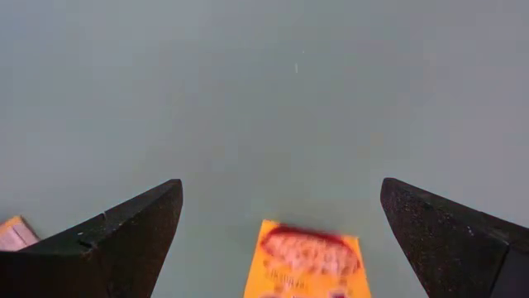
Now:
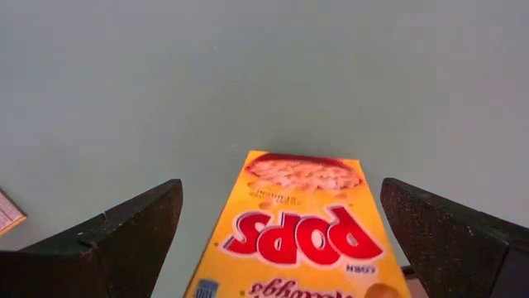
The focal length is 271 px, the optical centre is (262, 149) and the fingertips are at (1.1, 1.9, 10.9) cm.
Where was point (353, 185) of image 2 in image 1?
[352, 269]
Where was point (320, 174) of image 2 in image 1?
[324, 254]
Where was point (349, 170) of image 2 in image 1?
[349, 251]
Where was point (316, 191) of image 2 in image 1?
[321, 275]
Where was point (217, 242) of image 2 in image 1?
out of view
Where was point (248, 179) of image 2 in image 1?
[263, 257]
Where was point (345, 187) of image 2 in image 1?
[345, 272]
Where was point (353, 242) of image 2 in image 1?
out of view
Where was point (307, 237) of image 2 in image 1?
out of view
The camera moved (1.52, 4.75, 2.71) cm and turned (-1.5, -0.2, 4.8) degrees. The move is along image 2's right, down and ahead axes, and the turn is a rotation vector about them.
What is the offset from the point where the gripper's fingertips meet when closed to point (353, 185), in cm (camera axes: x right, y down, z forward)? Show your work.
Same point in image 1: (352, 269)
Lens distortion: small
Without the rotation = (352, 269) rotated by (1.5, 0.2, -4.8) degrees = (361, 253)
Parallax in y = 253 - 185 = 68 px
Pixels from centre = 253 - 149 = 104 px
Depth = (focal length * move down - pixels from centre * move ahead) / parallax = (271 * 4.75 - 104 * 2.71) / 68 = (1287.25 - 281.84) / 68 = 1005.41 / 68 = 14.8 cm
Right of the camera = (x - centre x) * depth / focal length = (353 - 262) * 14.8 / 271 = 5.0 cm
Down from the camera = (y - centre y) * depth / focal length = (185 - 149) * 14.8 / 271 = 2.0 cm
From the fingertips = (right, down, depth) - fingertips = (5.0, 2.0, 14.8) - (1.1, 1.9, 10.9) = (3.9, 0.1, 3.9) cm
Between the fingers? no
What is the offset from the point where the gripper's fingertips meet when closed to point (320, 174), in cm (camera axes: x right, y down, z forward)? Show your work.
Same point in image 1: (324, 254)
Lens distortion: small
Without the rotation = (324, 254) rotated by (1.5, 0.2, -4.8) degrees = (333, 240)
Parallax in y = 240 - 174 = 66 px
Pixels from centre = 240 - 149 = 91 px
Depth = (focal length * move down - pixels from centre * move ahead) / parallax = (271 * 4.75 - 91 * 2.71) / 66 = (1287.25 - 246.61) / 66 = 1040.64 / 66 = 15.8 cm
Right of the camera = (x - centre x) * depth / focal length = (320 - 262) * 15.8 / 271 = 3.4 cm
Down from the camera = (y - centre y) * depth / focal length = (174 - 149) * 15.8 / 271 = 1.5 cm
From the fingertips = (right, down, depth) - fingertips = (3.4, 1.5, 15.8) - (1.1, 1.9, 10.9) = (2.3, -0.4, 4.9) cm
Between the fingers? no
